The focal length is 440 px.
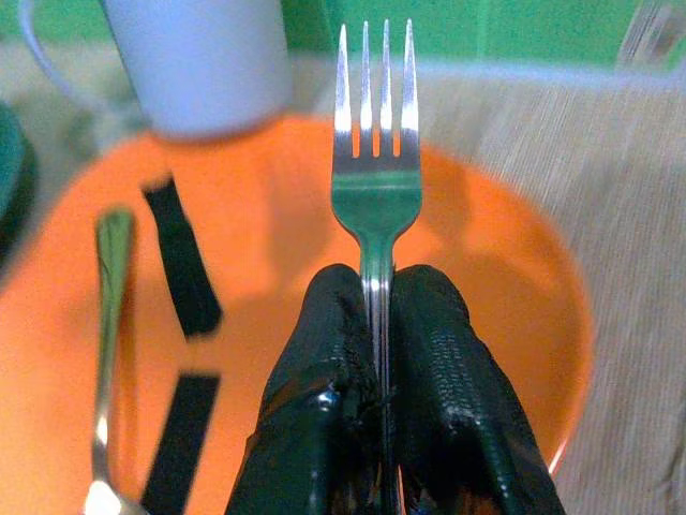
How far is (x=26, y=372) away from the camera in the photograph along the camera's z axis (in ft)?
0.53

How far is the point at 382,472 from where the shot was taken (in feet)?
0.24

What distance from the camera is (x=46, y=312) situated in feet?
0.57

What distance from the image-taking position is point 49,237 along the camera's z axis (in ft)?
0.63

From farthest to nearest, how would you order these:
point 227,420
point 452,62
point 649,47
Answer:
point 452,62
point 649,47
point 227,420

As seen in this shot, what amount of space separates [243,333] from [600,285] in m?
0.12

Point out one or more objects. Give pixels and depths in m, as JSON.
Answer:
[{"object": "silver fork", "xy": [376, 193], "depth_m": 0.114}]

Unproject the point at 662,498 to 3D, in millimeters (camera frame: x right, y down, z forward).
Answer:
(81, 62, 109)

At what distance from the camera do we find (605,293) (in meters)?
0.14

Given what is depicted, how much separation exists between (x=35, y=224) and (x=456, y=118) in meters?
0.21

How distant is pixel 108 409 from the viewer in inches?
5.85

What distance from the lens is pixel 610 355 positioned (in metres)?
0.13

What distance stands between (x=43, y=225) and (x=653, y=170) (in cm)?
26.0

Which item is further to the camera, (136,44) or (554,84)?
(554,84)

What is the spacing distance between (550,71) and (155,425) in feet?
0.73

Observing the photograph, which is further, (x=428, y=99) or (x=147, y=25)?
(x=428, y=99)

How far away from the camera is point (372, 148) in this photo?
120mm

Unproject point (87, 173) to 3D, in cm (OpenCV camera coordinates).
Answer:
(-12.3, -3.8, 20.6)
